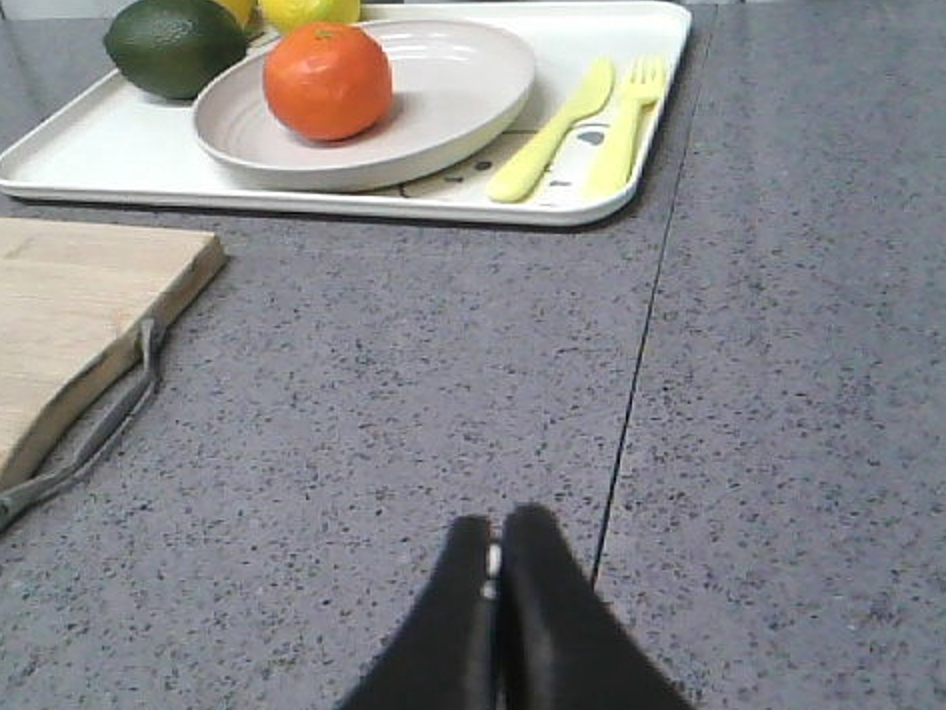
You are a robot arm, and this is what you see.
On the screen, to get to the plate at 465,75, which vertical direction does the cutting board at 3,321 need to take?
up

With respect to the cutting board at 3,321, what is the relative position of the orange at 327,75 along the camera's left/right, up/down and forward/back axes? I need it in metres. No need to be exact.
0.13 metres right / 0.13 metres up / 0.09 metres forward

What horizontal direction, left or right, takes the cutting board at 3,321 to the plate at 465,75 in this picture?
right

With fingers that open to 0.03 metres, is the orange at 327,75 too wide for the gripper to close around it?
yes

